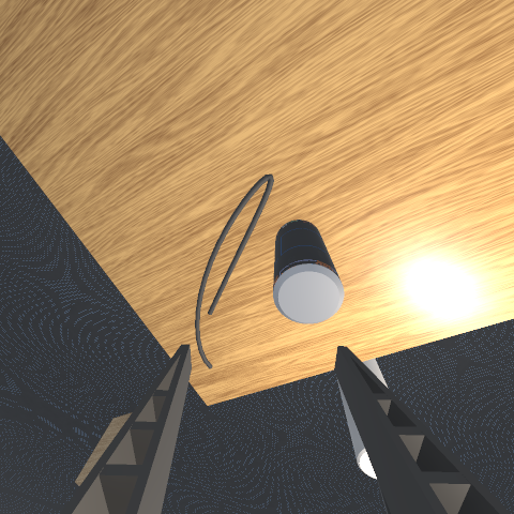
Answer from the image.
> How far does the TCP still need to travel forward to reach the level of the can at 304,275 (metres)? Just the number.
0.084
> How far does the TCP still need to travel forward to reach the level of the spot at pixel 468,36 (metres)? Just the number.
0.190
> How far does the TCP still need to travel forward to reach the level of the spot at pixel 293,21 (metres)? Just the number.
0.209
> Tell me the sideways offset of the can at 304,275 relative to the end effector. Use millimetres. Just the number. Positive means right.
+37
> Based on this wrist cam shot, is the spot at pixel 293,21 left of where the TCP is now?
no
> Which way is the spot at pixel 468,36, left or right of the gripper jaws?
right
